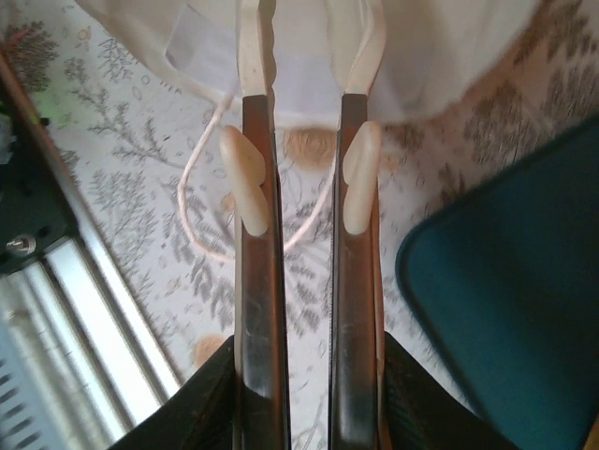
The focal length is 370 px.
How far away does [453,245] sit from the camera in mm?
228

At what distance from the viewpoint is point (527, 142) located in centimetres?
23.1

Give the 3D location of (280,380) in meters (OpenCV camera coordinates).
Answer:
(-0.004, 0.031, 0.075)

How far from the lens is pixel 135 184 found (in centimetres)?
25.5

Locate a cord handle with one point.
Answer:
(182, 192)

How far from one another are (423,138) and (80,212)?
0.242 m

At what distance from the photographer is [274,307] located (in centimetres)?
7.8

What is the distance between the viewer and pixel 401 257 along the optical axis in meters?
0.225

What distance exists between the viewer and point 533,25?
0.235 metres

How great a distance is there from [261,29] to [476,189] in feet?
0.589

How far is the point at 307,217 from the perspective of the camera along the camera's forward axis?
241mm

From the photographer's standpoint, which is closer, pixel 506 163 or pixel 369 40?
pixel 369 40

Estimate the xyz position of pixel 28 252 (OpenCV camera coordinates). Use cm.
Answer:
(-18.7, 1.7, 24.7)

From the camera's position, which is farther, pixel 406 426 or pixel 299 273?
pixel 299 273

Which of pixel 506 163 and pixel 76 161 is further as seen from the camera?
pixel 76 161

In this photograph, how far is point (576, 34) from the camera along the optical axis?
23.2 cm

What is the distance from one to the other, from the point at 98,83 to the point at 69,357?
0.194 m

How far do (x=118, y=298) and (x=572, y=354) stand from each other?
0.955 ft
